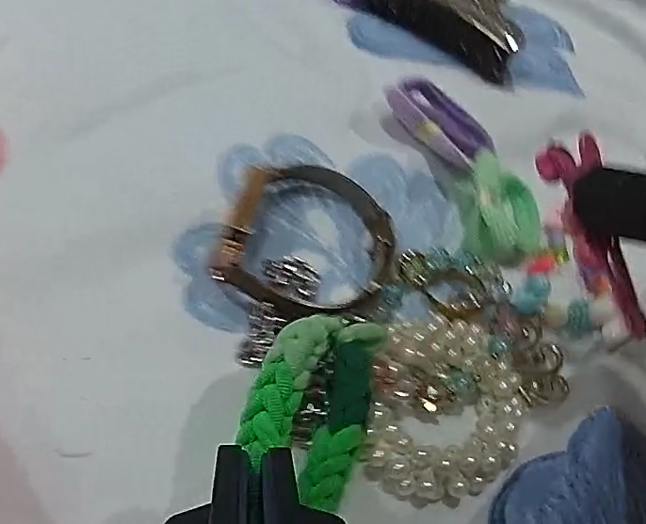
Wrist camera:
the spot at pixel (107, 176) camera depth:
0.194 m
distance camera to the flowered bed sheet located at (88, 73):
0.219 m
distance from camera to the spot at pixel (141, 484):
0.139 m
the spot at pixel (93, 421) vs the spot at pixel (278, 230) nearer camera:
the spot at pixel (93, 421)
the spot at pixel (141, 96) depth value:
0.219 m
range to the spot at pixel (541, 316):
0.203 m
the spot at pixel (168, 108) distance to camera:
0.218 m
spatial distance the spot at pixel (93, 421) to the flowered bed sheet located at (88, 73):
0.148 m
